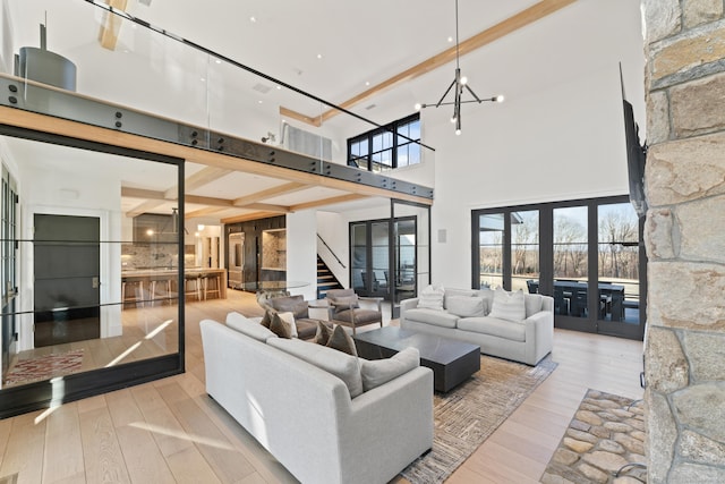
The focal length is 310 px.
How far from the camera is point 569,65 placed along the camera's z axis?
5.40 m

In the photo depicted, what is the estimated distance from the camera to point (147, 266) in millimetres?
3793

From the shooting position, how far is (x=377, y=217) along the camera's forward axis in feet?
30.7

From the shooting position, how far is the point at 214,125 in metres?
4.11

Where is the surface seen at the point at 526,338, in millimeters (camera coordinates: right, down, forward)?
(2060, 1212, 3910)

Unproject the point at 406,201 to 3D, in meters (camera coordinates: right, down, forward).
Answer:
(0.99, -0.92, 7.02)

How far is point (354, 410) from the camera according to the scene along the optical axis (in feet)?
5.56

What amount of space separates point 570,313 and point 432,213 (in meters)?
3.56

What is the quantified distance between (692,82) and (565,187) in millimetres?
5196

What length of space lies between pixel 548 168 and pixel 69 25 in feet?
23.5

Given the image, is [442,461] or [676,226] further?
[442,461]

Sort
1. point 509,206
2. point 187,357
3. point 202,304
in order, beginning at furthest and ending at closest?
point 202,304
point 509,206
point 187,357

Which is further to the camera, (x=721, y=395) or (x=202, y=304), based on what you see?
(x=202, y=304)

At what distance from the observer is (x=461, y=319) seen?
4.62m

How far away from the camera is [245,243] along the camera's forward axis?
37.5ft

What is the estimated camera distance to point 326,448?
1.68m

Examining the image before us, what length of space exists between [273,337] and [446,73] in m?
5.99

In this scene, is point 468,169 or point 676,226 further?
point 468,169

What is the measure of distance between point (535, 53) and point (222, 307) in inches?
338

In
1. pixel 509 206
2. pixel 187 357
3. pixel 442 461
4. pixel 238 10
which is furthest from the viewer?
pixel 509 206

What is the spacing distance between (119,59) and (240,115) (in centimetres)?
157

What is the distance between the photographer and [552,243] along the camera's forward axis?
604cm

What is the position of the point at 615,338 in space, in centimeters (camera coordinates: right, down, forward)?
(424, 161, 520)
